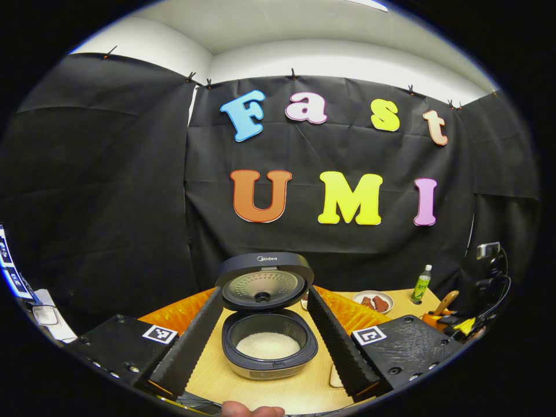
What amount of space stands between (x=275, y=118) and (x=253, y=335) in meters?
1.073

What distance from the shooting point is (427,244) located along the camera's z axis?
0.749 meters

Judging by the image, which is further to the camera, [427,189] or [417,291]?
[427,189]

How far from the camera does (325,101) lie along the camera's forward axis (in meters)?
0.837

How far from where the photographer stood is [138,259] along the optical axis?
0.679 m

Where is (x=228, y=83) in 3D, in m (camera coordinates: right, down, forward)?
(-0.300, -0.889, 0.876)

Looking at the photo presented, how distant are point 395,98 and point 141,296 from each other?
6.309 ft

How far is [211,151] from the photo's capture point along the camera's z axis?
3.060 ft

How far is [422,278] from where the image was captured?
0.549 metres

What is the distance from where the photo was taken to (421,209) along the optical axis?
766mm

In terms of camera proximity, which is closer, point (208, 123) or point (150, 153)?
point (150, 153)

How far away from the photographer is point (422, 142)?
745mm

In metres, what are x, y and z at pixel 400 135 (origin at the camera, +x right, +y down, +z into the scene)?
(0.687, -0.466, 0.792)

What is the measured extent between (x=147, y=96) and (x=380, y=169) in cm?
127.4

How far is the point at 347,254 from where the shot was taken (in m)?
0.873

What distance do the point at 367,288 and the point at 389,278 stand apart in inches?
5.37

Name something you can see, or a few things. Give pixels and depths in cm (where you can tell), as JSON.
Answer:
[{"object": "plate", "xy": [358, 298]}, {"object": "wooden spoon", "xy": [445, 302]}, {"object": "green bottle", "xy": [420, 284], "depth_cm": 54.6}, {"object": "table", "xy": [285, 391]}, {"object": "rice cooker", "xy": [270, 341], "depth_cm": 38.5}]

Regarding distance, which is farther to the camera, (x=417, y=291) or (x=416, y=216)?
(x=416, y=216)
